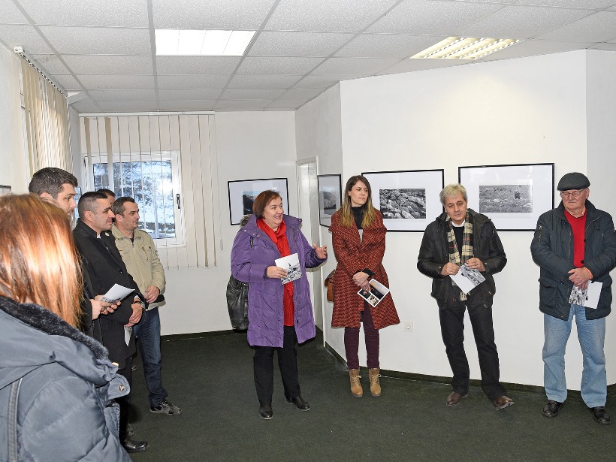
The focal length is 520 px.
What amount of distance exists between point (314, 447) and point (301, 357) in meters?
2.20

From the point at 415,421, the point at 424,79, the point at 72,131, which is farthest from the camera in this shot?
the point at 72,131

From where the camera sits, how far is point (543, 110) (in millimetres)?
4480

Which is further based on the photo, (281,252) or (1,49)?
(281,252)

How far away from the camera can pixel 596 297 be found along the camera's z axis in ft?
12.6

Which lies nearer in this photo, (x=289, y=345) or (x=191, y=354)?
(x=289, y=345)

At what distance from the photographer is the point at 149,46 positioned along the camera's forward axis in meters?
3.75

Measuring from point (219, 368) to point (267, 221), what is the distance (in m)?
2.25

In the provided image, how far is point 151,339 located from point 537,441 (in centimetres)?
294

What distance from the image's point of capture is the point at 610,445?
11.7 ft

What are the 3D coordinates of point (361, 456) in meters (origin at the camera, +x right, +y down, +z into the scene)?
(0.36, 1.52, 3.53)

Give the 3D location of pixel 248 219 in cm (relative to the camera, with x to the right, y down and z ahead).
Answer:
(-48, -9, 421)

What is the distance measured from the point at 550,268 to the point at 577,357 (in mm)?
1033

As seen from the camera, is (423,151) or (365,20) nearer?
(365,20)

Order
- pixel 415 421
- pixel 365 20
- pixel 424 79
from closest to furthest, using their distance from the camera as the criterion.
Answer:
pixel 365 20 → pixel 415 421 → pixel 424 79

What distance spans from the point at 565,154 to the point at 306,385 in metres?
3.06

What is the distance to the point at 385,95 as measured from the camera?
508 cm

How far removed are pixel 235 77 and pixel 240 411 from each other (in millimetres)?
3038

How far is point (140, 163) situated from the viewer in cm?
669

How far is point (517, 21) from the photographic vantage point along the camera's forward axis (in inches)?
137

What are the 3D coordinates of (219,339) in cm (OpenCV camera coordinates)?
(-116, 143, 685)

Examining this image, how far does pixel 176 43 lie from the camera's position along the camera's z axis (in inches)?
149

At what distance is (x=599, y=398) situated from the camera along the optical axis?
399 cm
